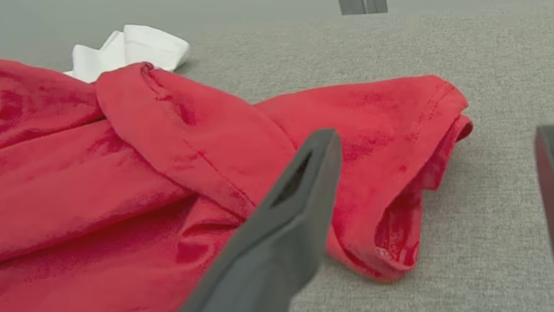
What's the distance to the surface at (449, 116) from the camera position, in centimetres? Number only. 21.5
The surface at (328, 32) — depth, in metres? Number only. 0.424
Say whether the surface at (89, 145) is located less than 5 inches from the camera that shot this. no
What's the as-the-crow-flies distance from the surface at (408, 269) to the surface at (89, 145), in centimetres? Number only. 20.6
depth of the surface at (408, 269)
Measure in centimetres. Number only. 20.7
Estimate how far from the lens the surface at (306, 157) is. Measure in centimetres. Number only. 10.0
